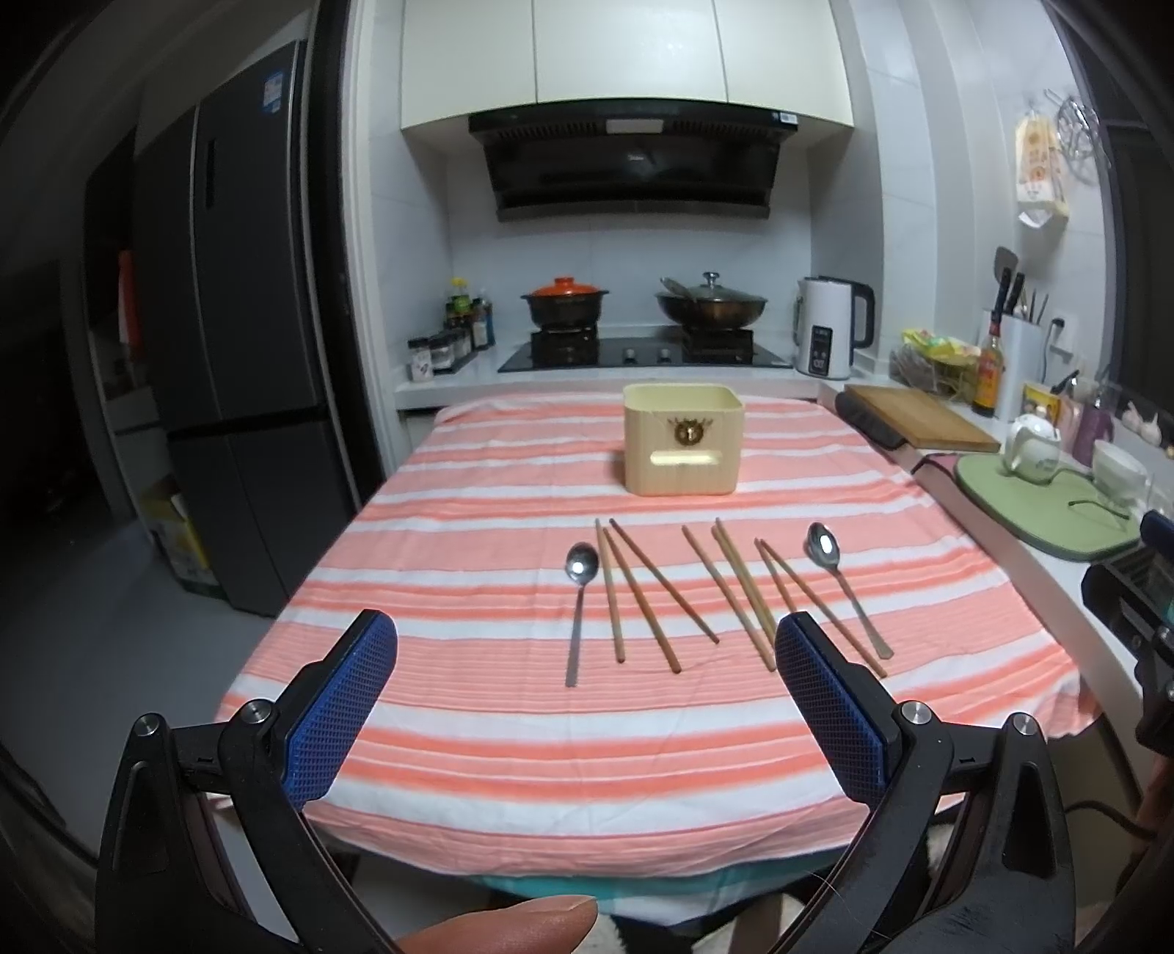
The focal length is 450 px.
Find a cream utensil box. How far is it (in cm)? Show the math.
Position in the image: (682, 432)
Edge pixels: (624, 440), (742, 437)
Size in pixels = sqrt((742 - 624)^2 + (440 - 437)^2) = 118 px
Physical size: about 15.8 cm
Depth = focal length * physical size / size in pixels = 450 * 15.8 / 118 = 60.3 cm
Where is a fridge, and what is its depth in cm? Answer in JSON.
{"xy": [258, 435], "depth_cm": 103.6}
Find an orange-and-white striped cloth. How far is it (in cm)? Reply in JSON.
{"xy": [478, 766], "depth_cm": 27.5}
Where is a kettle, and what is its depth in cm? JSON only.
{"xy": [825, 306], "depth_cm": 88.2}
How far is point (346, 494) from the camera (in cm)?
109.8
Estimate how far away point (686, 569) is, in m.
0.475
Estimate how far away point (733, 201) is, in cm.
117.9
